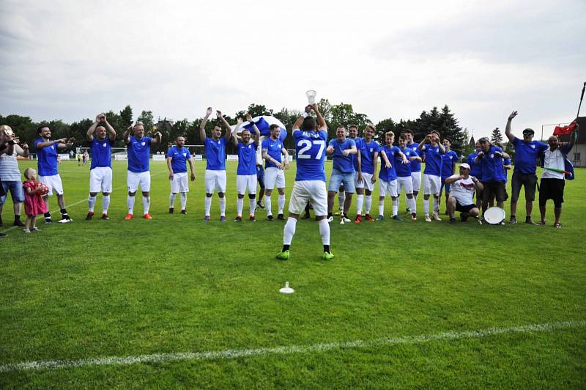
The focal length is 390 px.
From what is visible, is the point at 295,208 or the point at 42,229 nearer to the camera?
the point at 295,208

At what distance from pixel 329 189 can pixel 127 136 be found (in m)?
5.69

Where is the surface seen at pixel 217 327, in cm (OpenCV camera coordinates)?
(-81, 143, 416)

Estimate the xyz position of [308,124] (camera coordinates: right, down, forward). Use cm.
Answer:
(28, -125, 690)

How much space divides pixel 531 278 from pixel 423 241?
2.62 meters

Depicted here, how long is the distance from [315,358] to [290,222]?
11.3 feet

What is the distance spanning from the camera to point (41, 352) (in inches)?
143

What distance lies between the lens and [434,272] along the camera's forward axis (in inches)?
242

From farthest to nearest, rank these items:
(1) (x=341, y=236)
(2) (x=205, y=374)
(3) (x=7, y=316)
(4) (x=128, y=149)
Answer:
(4) (x=128, y=149) > (1) (x=341, y=236) > (3) (x=7, y=316) > (2) (x=205, y=374)

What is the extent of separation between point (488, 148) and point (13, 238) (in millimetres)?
11966

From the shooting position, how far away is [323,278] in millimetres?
5766

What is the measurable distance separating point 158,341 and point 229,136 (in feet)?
24.2

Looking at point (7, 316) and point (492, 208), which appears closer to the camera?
point (7, 316)

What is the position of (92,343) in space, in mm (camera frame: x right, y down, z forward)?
(-1979, 1465, 3811)

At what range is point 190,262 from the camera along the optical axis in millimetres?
6582

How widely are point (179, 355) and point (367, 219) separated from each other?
8.21 metres

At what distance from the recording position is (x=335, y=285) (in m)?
5.48

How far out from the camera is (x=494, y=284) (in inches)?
221

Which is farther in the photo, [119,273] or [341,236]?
[341,236]

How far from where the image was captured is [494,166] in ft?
35.3

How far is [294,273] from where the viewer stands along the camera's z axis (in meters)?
6.02

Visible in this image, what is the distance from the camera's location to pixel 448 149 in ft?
41.3

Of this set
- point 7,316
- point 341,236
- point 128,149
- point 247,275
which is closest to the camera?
point 7,316
